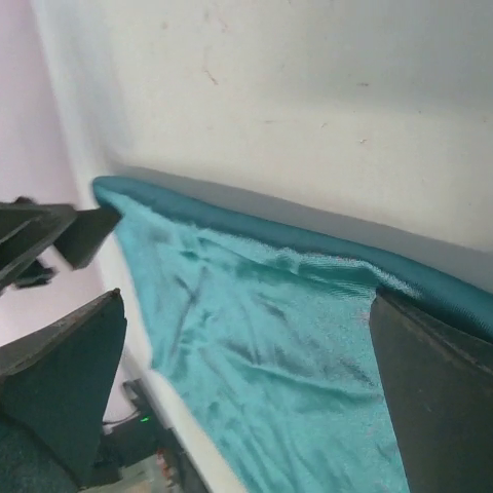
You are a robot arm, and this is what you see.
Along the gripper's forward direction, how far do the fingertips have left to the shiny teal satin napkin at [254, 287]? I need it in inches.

About 1.8 inches.

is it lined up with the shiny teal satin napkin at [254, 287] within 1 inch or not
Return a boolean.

false

